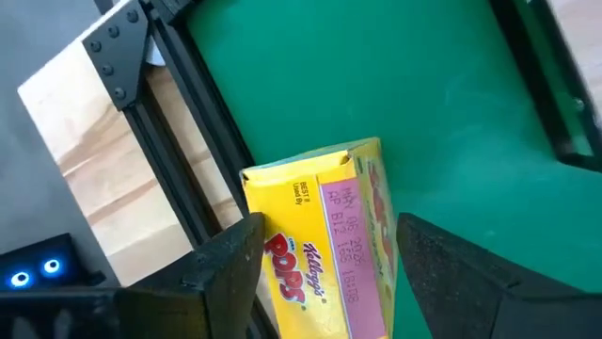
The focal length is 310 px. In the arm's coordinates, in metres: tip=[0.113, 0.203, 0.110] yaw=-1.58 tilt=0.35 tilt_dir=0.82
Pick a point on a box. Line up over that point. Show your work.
Box: pixel (318, 192)
Where the gripper would land: (331, 225)
Error right in the image: about -0.003 m
Error up in the image: about 0.014 m
Image right, in the arm's axes = (cos(yaw), sin(yaw)) = (cos(-1.58), sin(-1.58)) = (-0.009, -1.000)
Image up, in the arm's axes = (-sin(yaw), cos(yaw)) = (1.000, -0.009)
Move = error right * image right + error up * image up = -0.003 * (-0.009, -1.000) + 0.014 * (1.000, -0.009) = (0.014, 0.003) m
Goal = tip + move = (0.113, 0.203) + (0.014, 0.003) = (0.127, 0.206) m
Distance to move = sqrt(0.014^2 + 0.003^2) = 0.014 m
Lined up to begin with (within 0.02 m)? 0.014 < 0.02, so yes
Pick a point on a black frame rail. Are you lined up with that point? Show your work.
Black frame rail: pixel (147, 19)
Where the gripper would land: (331, 225)
Error right in the image: about -0.153 m
Error up in the image: about 0.119 m
Image right, in the arm's axes = (cos(yaw), sin(yaw)) = (cos(-1.58), sin(-1.58)) = (-0.009, -1.000)
Image up, in the arm's axes = (-sin(yaw), cos(yaw)) = (1.000, -0.009)
Move = error right * image right + error up * image up = -0.153 * (-0.009, -1.000) + 0.119 * (1.000, -0.009) = (0.120, 0.152) m
Goal = tip + move = (0.113, 0.203) + (0.120, 0.152) = (0.233, 0.355) m
Distance to move = sqrt(0.120^2 + 0.152^2) = 0.194 m
Lined up (within 0.02 m)? 0.194 >= 0.02, so no
